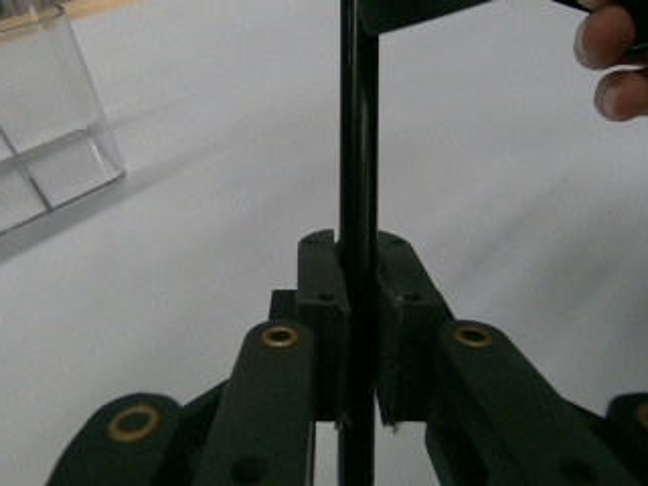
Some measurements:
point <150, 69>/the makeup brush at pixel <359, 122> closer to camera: the makeup brush at pixel <359, 122>
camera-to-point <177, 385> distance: 16.3 cm
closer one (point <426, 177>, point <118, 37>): point <426, 177>
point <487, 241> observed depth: 21.5 cm
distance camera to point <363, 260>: 8.1 cm
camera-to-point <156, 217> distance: 21.7 cm
